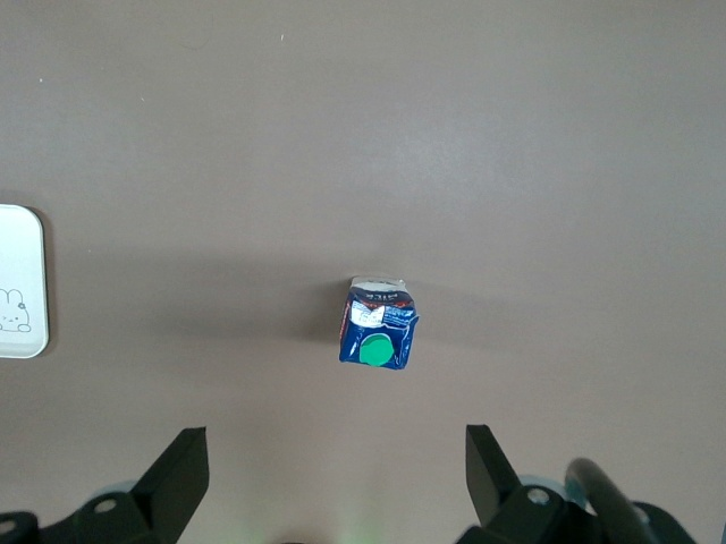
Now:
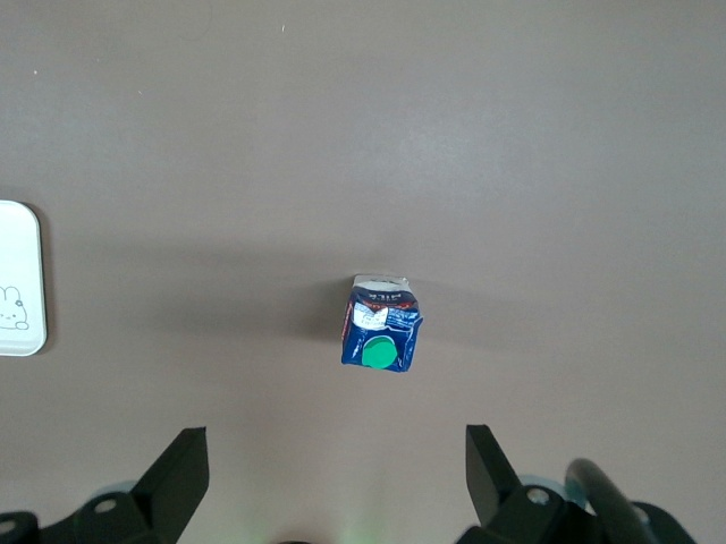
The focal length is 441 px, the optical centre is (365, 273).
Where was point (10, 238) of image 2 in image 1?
[14, 242]
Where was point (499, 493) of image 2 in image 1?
on the gripper
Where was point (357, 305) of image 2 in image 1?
[355, 303]
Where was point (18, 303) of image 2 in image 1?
[21, 305]
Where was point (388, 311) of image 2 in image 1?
[385, 309]
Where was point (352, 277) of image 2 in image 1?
[349, 278]
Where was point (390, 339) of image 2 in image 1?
[387, 336]
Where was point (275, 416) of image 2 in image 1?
[274, 417]
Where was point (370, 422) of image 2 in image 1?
[368, 422]
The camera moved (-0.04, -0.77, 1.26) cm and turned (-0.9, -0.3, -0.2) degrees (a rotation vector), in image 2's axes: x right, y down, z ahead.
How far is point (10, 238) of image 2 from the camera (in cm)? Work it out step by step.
Match in image 1: (14, 242)
Lens distortion: small
With the camera's turn undone = (14, 242) rotated by (0.9, 0.3, 0.2) degrees = (17, 234)
Disparity in x = 17 - 10 = 7 px, too small to triangulate
Estimated depth ~ 59.7 cm
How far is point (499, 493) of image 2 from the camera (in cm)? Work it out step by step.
Match in image 1: it moves with the camera, so can't triangulate
Estimated depth ~ 11.4 cm
